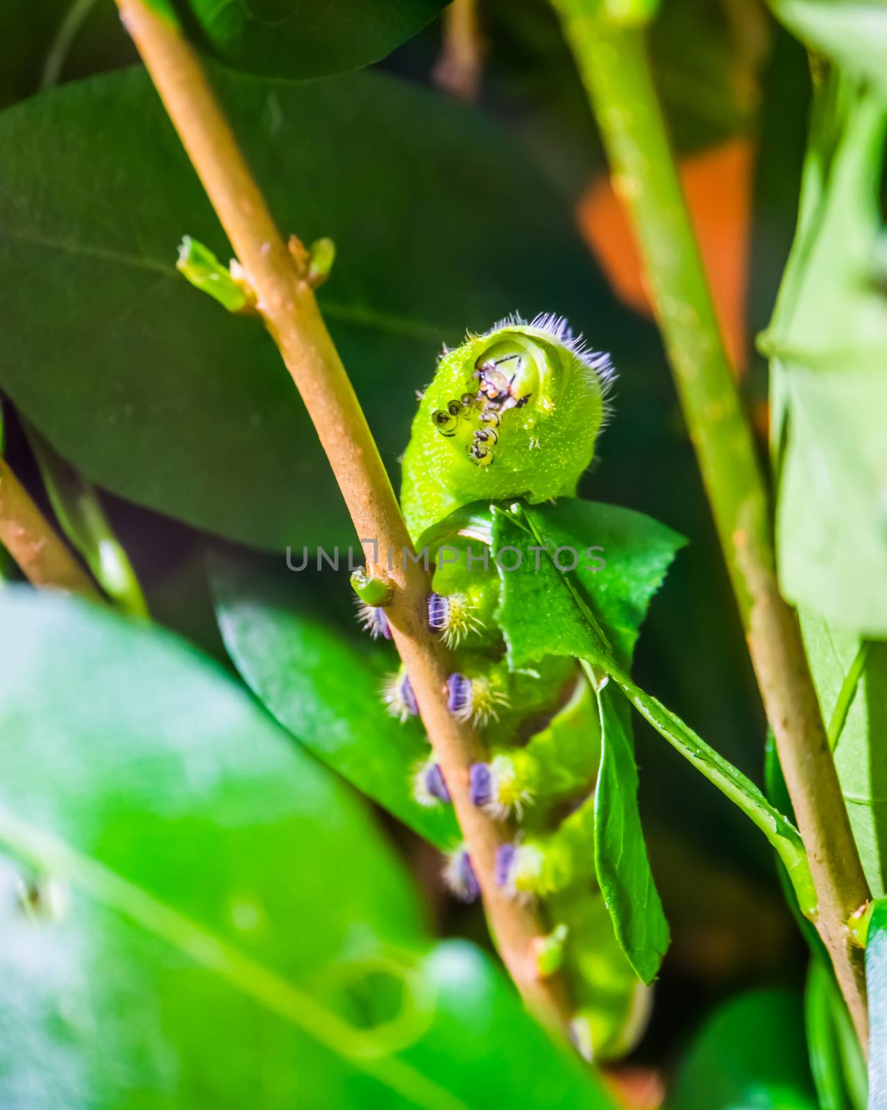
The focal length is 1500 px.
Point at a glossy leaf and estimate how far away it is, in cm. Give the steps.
Pixel: (570, 633)
Endpoints: (541, 510), (654, 976)
Span in pixels = sqrt((654 - 541)^2 + (976 - 510)^2) = 480 px
Physical span: about 3.9 cm
Distance = focal length * physical span / span in pixels = 1500 * 3.9 / 480 = 12.2 cm
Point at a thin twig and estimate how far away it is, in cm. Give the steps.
Pixel: (720, 458)
Endpoints: (595, 0), (859, 1034)
Span in pixels = sqrt((859 - 595)^2 + (1034 - 0)^2) = 1067 px
Physical span: about 7.3 cm
Distance = focal length * physical span / span in pixels = 1500 * 7.3 / 1067 = 10.3 cm
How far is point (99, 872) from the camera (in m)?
0.116
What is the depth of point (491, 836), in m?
0.141
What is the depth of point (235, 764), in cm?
12.0
